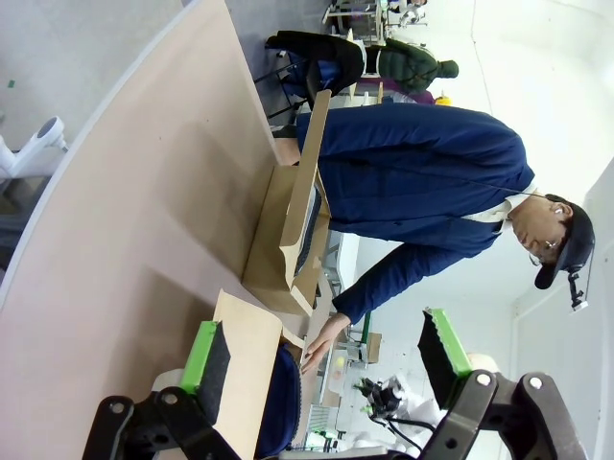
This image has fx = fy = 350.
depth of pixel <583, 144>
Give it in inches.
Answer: 101.6 in.
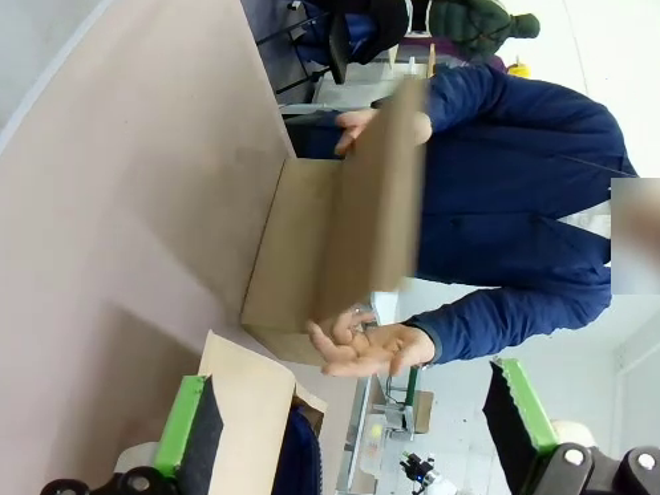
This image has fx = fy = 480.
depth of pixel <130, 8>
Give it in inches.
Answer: 12.4 in.
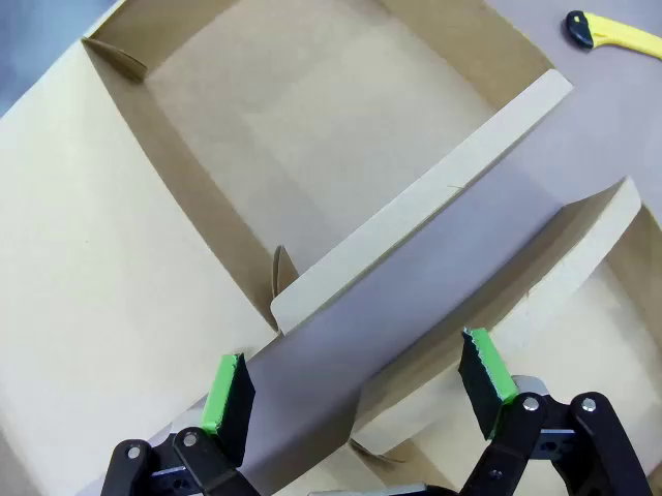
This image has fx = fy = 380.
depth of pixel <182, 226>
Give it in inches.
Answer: 6.4 in.
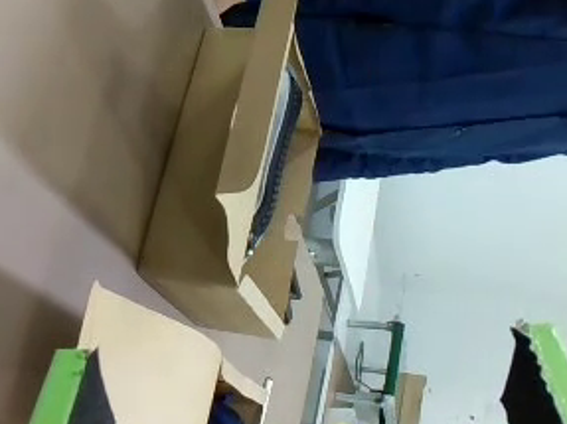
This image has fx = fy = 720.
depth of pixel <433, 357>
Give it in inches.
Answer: 153.3 in.
